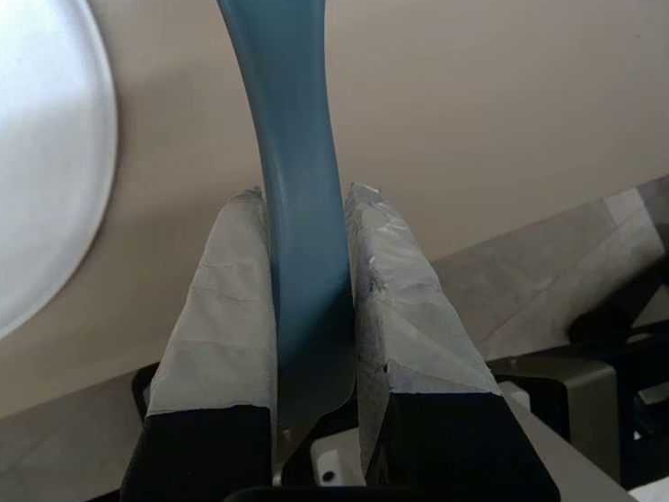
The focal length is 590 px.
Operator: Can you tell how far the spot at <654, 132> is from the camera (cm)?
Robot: roughly 42.9 cm
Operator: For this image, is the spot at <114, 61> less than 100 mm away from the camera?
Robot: no
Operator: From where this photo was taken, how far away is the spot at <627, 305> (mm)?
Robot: roughly 1614 mm
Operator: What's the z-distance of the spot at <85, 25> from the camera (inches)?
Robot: roughly 10.8 in
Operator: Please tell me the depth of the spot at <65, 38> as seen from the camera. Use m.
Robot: roughly 0.274 m
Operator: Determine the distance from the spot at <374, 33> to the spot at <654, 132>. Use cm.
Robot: roughly 22.0 cm
